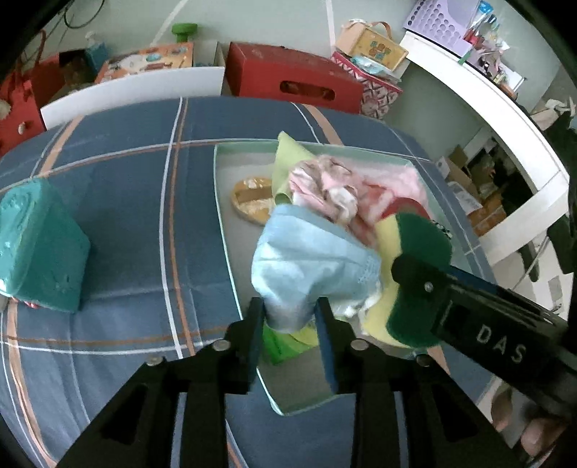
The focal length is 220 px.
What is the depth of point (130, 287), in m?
0.136
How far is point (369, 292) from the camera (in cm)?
12.9
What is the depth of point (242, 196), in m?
0.181
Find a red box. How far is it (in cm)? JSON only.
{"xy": [271, 72], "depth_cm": 36.1}
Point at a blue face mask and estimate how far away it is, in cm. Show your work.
Pixel: (305, 259)
Endpoints: (252, 283), (356, 238)
Span in pixels = sqrt((356 - 252)**2 + (283 - 238)**2) = 113 px
Real span ~ 6.6 cm
Distance = focal length * real span / span in pixels = 220 * 6.6 / 113 = 12.8 cm
